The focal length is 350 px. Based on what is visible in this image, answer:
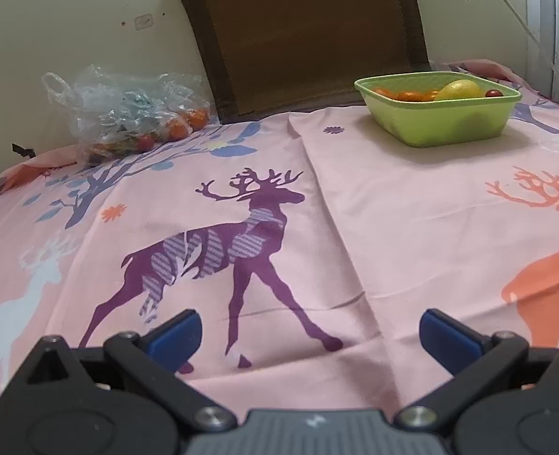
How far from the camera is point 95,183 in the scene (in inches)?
17.26

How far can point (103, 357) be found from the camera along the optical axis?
83 millimetres

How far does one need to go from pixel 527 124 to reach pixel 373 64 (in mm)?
289

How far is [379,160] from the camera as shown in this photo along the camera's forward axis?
12.78 inches

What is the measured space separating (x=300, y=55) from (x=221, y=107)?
0.163 m

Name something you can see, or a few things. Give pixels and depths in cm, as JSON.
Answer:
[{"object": "green bowl", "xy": [439, 120], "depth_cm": 30.8}, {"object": "desk", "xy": [400, 209], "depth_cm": 25.4}]

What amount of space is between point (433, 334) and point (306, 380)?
0.074 m

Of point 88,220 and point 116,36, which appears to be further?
point 116,36

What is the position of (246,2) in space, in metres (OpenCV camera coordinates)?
(-0.063, -0.366, 0.480)

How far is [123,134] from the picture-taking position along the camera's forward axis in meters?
0.498

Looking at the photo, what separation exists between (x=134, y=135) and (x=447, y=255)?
47.7 centimetres

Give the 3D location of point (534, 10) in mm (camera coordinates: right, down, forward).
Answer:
(497, -448, 454)

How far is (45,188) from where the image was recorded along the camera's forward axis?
1.613ft

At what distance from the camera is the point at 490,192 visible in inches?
9.85

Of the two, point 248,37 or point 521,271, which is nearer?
point 521,271

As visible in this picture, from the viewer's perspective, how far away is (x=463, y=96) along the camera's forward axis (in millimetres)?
309

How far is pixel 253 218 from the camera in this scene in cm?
28.0

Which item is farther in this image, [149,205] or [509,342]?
[149,205]
